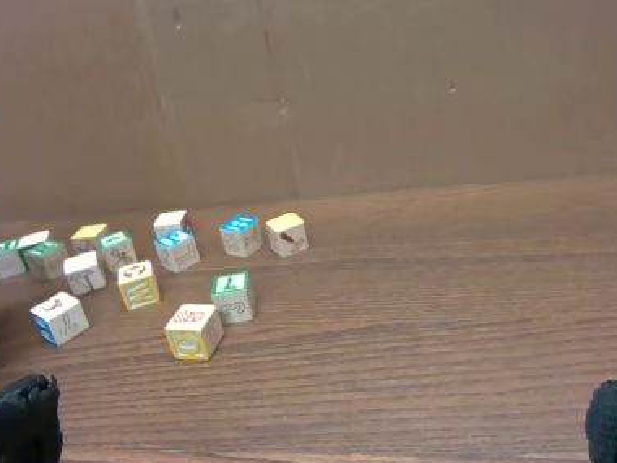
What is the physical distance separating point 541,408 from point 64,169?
645 mm

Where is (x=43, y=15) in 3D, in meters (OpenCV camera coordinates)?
(-0.307, -0.251, 0.616)

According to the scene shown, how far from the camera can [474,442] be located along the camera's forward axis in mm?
300

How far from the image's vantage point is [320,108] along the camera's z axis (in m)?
0.601

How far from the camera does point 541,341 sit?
359mm

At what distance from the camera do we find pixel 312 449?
31.8 cm

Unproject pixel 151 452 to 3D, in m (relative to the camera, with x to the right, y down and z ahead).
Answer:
(-0.097, 0.138, 0.339)

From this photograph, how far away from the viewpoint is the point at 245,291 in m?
0.435

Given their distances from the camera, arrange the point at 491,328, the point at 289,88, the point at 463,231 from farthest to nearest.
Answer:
the point at 289,88 > the point at 463,231 > the point at 491,328

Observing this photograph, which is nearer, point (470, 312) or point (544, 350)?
point (544, 350)

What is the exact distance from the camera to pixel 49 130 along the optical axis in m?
0.691

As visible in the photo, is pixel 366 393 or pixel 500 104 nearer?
pixel 366 393

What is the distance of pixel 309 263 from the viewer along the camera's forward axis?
51.1 cm

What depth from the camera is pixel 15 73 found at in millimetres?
663

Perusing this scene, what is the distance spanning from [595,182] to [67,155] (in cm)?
64.8

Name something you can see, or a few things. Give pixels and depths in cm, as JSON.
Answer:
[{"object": "cardboard wall", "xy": [471, 52], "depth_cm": 54.2}]

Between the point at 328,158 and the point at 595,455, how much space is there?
551 millimetres

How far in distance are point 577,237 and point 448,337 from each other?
181mm
